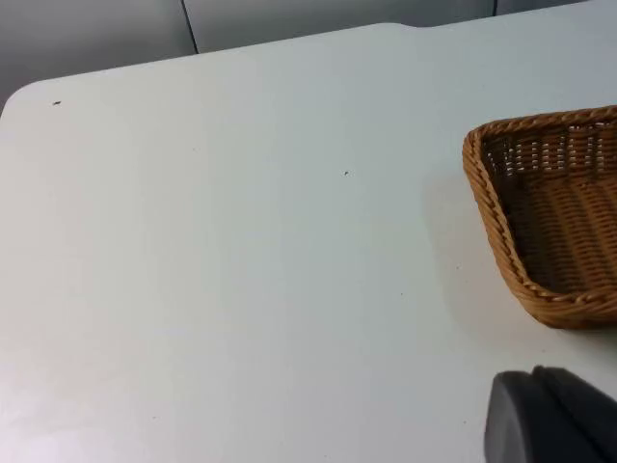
Relative to the camera, the spot at pixel <221, 165> sits at a depth of 608 millimetres.
The spot at pixel <310, 287> sits 491 millimetres from the camera.
The spot at pixel <572, 250> has a depth from the camera of 479 millimetres.
Of the spot at pixel <90, 346> and the spot at pixel <218, 167>, the camera is farther from the spot at pixel <218, 167>.
Of the spot at pixel <247, 412> and the spot at pixel <367, 160>, nearest the camera position is the spot at pixel <247, 412>.
As the crow flies, the spot at pixel <247, 412> to the spot at pixel <221, 165> is 275 millimetres.
